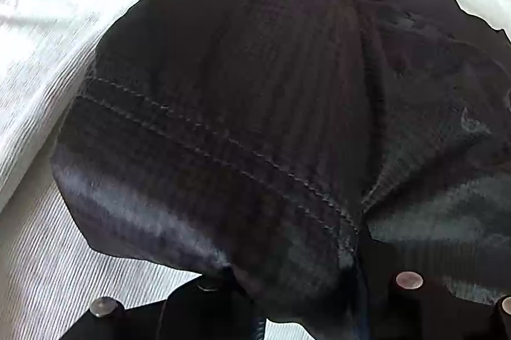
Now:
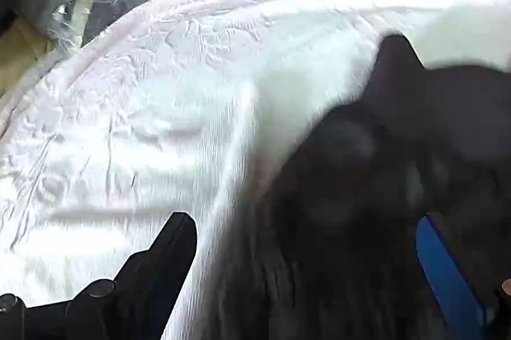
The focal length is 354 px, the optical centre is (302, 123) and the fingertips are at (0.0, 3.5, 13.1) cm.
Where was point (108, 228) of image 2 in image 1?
out of view
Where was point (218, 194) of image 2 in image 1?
[99, 20]
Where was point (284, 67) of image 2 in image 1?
out of view
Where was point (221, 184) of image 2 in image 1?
[104, 13]
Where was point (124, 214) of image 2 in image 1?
out of view
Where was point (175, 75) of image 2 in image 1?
out of view
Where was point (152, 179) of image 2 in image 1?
out of view
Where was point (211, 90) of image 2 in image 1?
out of view
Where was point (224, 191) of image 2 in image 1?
[105, 20]
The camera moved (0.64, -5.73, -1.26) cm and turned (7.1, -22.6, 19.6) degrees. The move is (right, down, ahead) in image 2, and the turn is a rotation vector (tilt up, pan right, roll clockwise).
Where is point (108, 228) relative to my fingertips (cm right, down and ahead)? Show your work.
In image 1: out of view, so can't triangulate
Depth ≈ 23.7 cm
Right of the camera ≈ -15.1 cm
Down from the camera ≈ 8.2 cm
Offset = (right, down, depth) - fingertips = (-15.1, 8.2, 23.7) - (0.0, 3.5, 13.1) = (-15.1, 4.7, 10.6) cm
Between the fingers? no
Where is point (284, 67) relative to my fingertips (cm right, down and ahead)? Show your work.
In image 1: out of view, so can't triangulate
Depth ≈ 33.2 cm
Right of the camera = (x - centre x) * depth / focal length = (284 - 302) * 33.2 / 354 = -1.7 cm
Down from the camera = (y - centre y) * depth / focal length = (67 - 123) * 33.2 / 354 = -5.3 cm
Offset = (right, down, depth) - fingertips = (-1.7, -5.3, 33.2) - (0.0, 3.5, 13.1) = (-1.7, -8.8, 20.1) cm
Between the fingers? no
